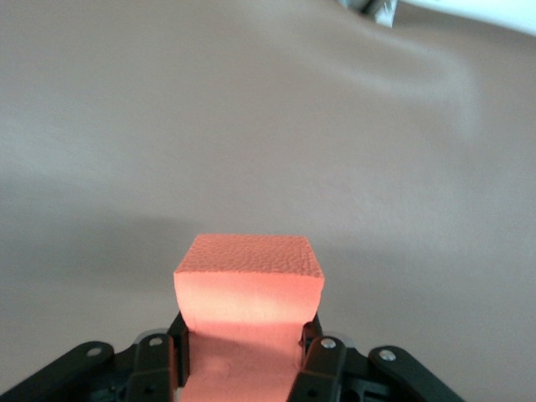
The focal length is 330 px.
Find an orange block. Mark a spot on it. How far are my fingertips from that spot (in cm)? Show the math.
Where the fingertips would meet: pixel (250, 327), depth: about 16.4 cm
Orange block: pixel (248, 289), depth: about 13.1 cm
Forward = object depth - fingertip depth = 13.1 - 16.4 = -3.3 cm
Right of the fingertips: about 0.1 cm
Down from the fingertips: about -2.8 cm
Total distance = sqrt(forward^2 + right^2 + down^2) = sqrt((-3.3)^2 + 0.1^2 + (-2.8)^2) = 4.3 cm
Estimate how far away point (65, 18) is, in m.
0.324
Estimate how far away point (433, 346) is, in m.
0.386
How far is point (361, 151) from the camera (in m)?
0.371
